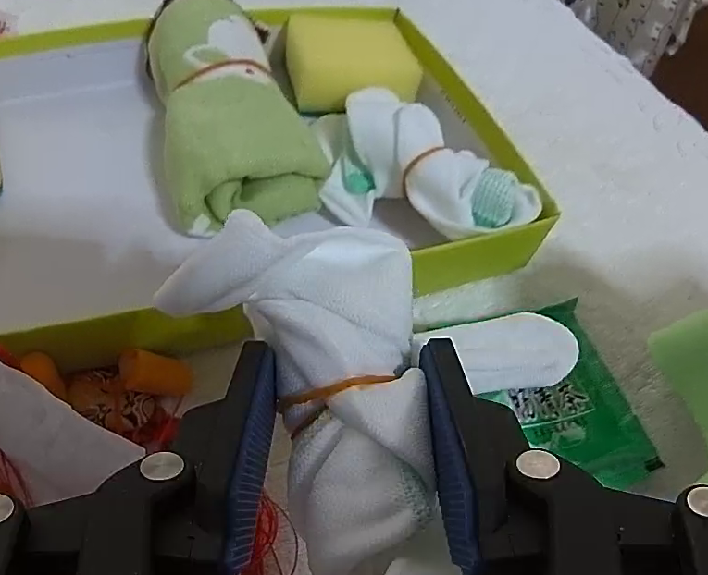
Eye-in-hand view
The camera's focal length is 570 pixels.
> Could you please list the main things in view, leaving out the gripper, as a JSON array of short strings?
["shallow open box", "rolled cloth", "sponge-like block", "bundled gloves or cloths with bands", "packet", "small orange objects", "red threads"]
> Am I right that the point at (701, 79) is closer to the camera than the point at (615, 520), or not? Format: JSON
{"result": false}
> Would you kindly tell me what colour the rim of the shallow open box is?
The rim of the box is yellow-green.
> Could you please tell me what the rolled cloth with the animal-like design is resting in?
It is resting in a shallow open box.
> Judge whether the spot located at (623, 155) lies more than 60 cm away from the camera. Format: JSON
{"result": false}
